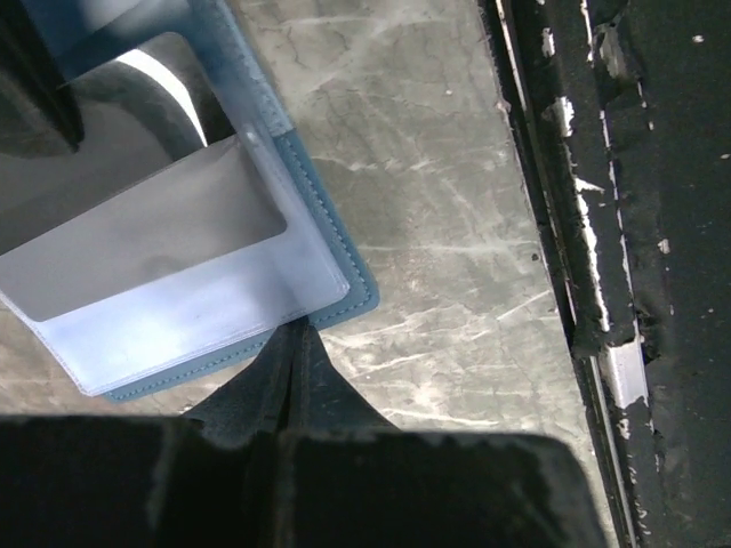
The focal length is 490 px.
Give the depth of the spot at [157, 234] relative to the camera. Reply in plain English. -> 12.6 centimeters or so.
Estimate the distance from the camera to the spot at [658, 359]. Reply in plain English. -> The spot at [658, 359] sits about 16.8 centimeters away.
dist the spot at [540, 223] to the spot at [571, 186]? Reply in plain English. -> About 1.2 centimeters apart.
